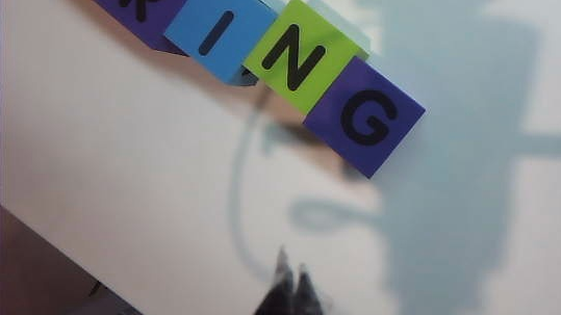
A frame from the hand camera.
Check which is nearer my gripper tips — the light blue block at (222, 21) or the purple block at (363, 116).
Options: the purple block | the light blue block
the purple block
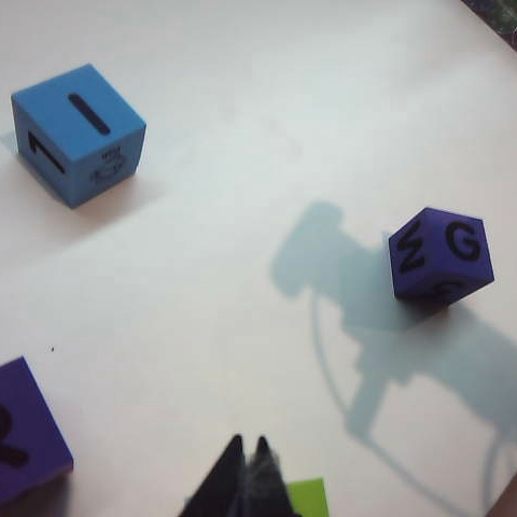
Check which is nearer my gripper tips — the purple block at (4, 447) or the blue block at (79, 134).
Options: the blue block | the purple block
the purple block
